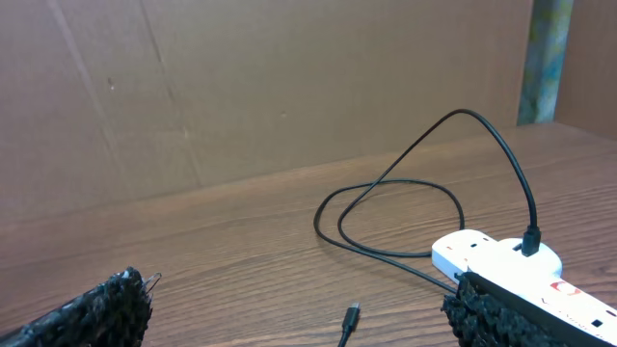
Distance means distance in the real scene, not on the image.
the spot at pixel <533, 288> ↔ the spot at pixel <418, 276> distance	105 millimeters
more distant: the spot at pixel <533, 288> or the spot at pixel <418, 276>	the spot at pixel <418, 276>
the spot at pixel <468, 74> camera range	599 millimeters
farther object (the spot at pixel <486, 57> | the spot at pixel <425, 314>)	the spot at pixel <486, 57>
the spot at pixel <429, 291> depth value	309 millimeters
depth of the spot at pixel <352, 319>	288 millimeters
